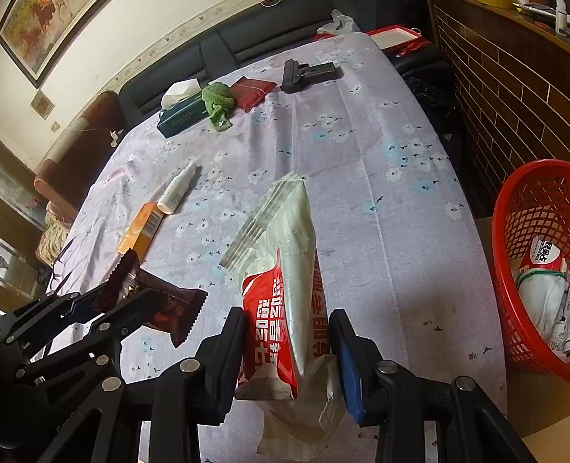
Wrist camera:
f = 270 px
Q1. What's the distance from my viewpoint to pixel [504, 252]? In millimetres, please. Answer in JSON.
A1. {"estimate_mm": 140}

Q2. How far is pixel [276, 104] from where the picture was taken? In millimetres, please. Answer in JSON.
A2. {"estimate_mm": 433}

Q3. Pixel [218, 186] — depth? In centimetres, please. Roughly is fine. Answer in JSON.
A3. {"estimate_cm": 38}

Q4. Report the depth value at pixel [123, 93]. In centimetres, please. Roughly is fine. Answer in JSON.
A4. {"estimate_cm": 154}

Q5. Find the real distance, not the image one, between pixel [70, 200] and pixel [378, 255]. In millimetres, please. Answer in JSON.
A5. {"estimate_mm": 1894}

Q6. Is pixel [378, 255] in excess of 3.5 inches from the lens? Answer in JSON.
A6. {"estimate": true}

